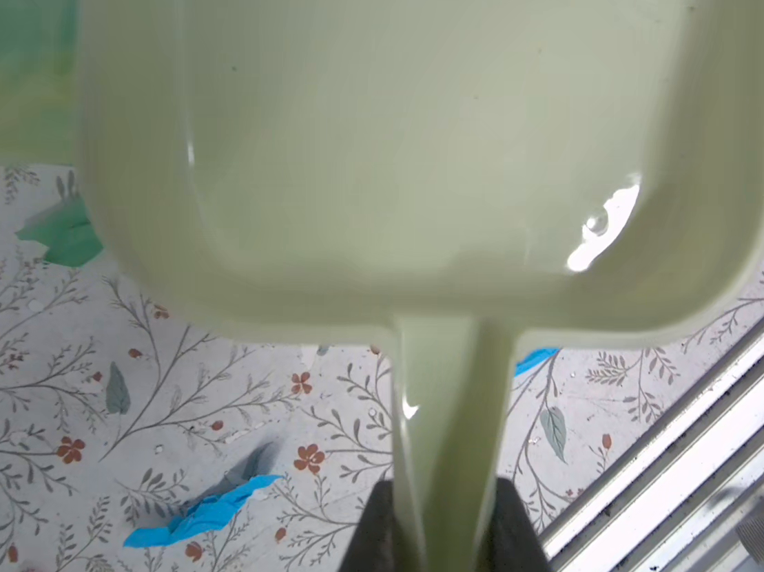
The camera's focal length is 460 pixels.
What's the distance from the claw tips to the dustpan seen at (433, 53) (inches)? Answer: 3.6 in
